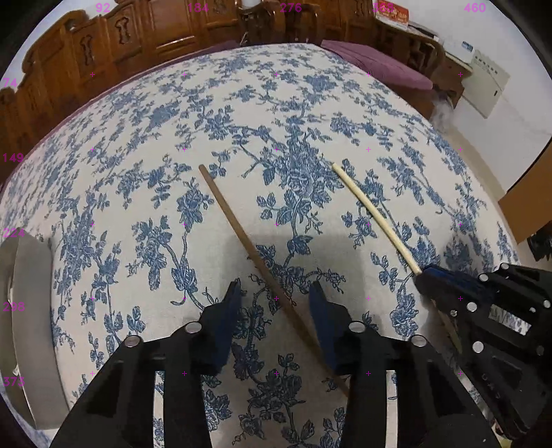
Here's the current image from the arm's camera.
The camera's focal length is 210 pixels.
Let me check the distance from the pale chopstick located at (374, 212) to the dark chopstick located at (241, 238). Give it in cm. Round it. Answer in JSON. {"value_cm": 10}
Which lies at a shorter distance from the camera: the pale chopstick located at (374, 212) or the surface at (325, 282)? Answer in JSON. {"value": "surface at (325, 282)"}
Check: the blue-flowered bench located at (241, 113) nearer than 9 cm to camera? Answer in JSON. {"value": false}
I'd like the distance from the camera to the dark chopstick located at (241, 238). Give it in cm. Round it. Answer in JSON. {"value_cm": 14}
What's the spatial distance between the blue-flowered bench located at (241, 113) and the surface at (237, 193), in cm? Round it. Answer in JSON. {"value_cm": 12}
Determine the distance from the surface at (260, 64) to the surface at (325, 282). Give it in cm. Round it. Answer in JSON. {"value_cm": 38}
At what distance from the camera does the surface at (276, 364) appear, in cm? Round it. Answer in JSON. {"value_cm": 11}
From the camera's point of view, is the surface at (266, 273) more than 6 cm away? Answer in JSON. {"value": true}
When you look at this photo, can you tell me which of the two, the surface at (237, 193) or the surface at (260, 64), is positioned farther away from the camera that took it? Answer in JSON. {"value": "surface at (260, 64)"}
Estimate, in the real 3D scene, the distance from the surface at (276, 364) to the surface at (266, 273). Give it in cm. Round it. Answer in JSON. {"value_cm": 6}
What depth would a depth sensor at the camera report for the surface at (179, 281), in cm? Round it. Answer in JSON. {"value_cm": 13}
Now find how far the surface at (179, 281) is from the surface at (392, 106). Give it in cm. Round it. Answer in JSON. {"value_cm": 35}
